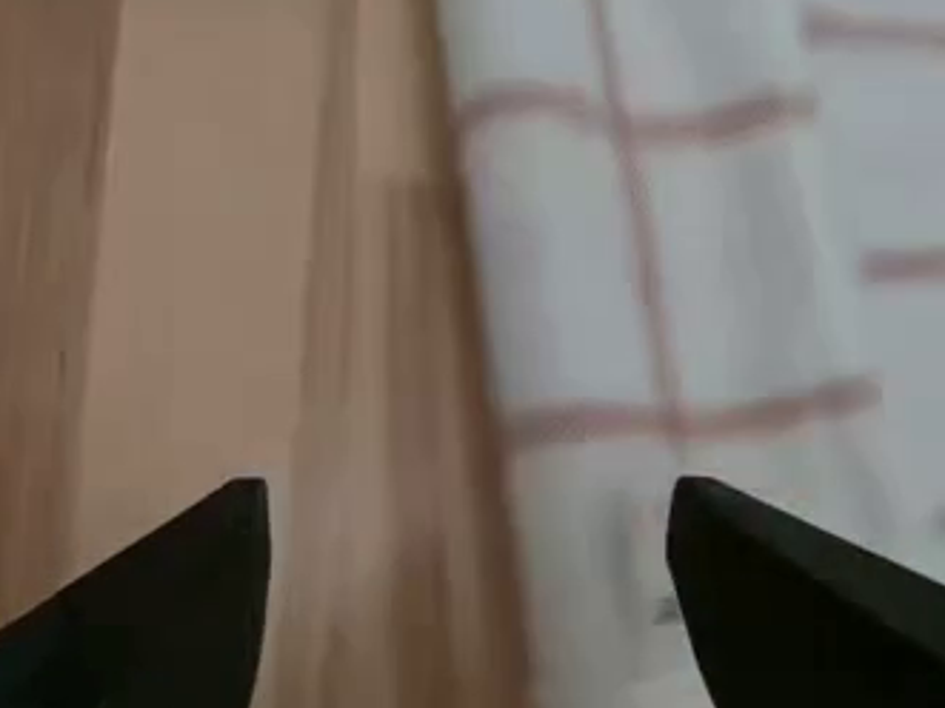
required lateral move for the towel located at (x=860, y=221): right
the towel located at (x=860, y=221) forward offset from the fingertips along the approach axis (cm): 9.6
